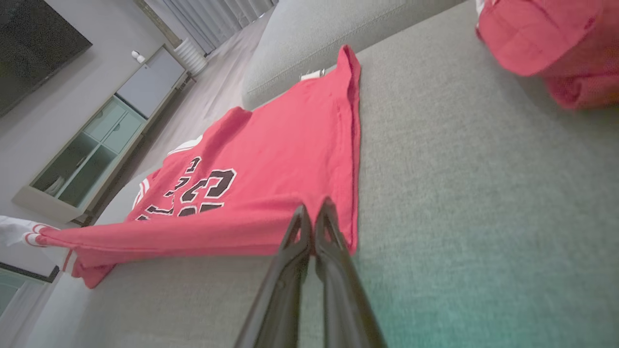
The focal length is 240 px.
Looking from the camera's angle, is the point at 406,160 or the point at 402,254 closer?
the point at 402,254

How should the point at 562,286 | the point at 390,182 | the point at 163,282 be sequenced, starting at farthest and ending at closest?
the point at 163,282 → the point at 390,182 → the point at 562,286

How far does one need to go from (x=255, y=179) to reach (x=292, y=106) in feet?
0.38

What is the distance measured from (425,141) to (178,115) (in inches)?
107.18

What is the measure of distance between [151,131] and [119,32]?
3.729 feet

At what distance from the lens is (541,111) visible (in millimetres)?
132

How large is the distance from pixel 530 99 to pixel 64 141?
2722 millimetres

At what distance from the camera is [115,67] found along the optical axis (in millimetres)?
2377

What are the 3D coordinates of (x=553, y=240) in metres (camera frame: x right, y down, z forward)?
(0.108, 0.021, 0.101)

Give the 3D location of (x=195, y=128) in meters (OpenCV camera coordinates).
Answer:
(-0.876, -0.498, 1.816)

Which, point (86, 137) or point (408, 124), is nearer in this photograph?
point (408, 124)

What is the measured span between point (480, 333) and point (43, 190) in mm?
2501

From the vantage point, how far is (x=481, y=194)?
12.6 centimetres

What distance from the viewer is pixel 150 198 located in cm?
33.1

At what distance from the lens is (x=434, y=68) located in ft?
0.66

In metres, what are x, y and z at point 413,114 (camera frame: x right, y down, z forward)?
(0.078, -0.060, 0.180)

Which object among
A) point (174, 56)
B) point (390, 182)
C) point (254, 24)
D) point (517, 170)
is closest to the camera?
point (517, 170)

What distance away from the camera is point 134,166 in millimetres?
2150

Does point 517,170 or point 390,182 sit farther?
point 390,182

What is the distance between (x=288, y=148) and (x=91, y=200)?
2.27 m

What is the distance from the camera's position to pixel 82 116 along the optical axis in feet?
6.59

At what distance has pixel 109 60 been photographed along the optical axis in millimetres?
2328

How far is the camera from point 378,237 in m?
0.14
